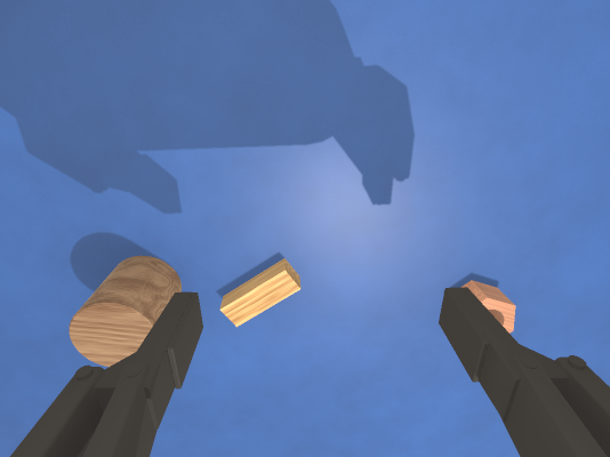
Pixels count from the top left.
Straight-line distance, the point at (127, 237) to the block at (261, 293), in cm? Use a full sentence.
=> The actual distance between the point at (127, 237) and the block at (261, 293) is close to 9.2 centimetres.
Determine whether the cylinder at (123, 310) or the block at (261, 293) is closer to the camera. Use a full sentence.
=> Weighing the cylinder at (123, 310) against the block at (261, 293) for camera distance, the nearer is the cylinder.
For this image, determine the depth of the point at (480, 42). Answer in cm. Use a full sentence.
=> The distance between the lens and the point at (480, 42) is 17.1 centimetres.
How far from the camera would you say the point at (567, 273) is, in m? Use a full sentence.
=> The camera is separated from the point at (567, 273) by 0.241 metres.
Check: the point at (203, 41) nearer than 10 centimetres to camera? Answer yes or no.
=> No.
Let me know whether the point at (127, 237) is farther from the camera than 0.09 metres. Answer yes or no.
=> Yes.
